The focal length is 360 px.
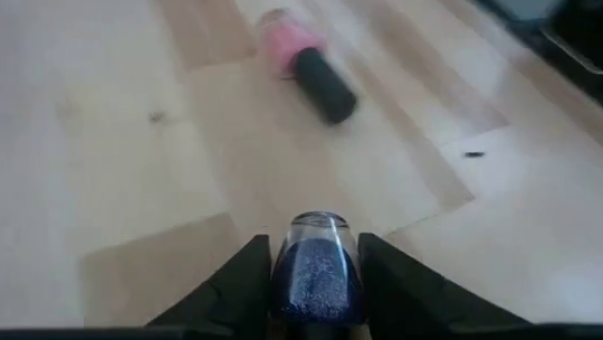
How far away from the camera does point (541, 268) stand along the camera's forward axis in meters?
0.115

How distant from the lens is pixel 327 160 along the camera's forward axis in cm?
12.8

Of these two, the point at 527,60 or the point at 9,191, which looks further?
the point at 527,60

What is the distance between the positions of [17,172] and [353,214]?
0.108m

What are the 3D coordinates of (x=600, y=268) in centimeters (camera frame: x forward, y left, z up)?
(11.8, -9.5, -3.1)

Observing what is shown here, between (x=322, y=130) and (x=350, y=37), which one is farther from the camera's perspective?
(x=350, y=37)

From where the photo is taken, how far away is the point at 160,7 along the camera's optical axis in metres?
0.163

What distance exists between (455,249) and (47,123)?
0.142 meters

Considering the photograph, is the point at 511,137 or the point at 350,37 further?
the point at 350,37

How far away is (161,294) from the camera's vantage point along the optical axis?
0.095m

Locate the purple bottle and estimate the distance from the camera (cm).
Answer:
(315, 277), 8.0 cm

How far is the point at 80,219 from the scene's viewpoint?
10.3 cm

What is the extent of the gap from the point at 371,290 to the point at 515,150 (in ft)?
0.304

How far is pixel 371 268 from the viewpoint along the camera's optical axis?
88 millimetres

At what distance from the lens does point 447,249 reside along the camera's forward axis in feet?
0.372

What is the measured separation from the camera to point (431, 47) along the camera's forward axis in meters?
0.172

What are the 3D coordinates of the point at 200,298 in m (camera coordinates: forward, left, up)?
(0.065, 0.019, -0.024)

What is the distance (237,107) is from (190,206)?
4.4 cm
